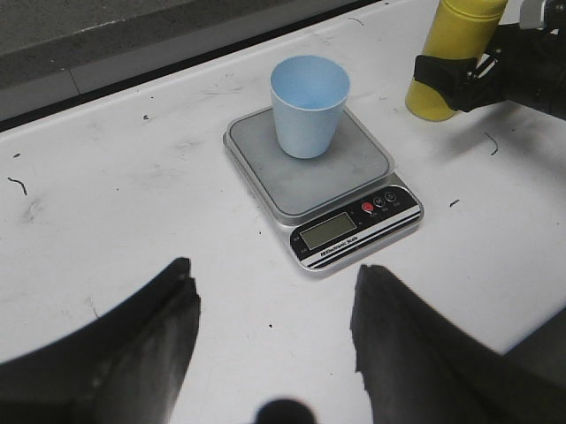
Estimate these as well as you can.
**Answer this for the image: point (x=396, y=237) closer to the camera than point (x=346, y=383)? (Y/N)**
N

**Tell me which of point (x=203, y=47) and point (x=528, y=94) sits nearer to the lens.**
point (x=528, y=94)

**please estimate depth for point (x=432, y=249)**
about 0.438 m

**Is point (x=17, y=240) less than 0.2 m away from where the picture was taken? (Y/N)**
N

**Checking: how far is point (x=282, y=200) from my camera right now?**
about 0.425 m

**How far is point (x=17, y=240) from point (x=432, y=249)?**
about 0.412 m

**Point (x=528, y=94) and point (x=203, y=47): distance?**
about 0.395 m

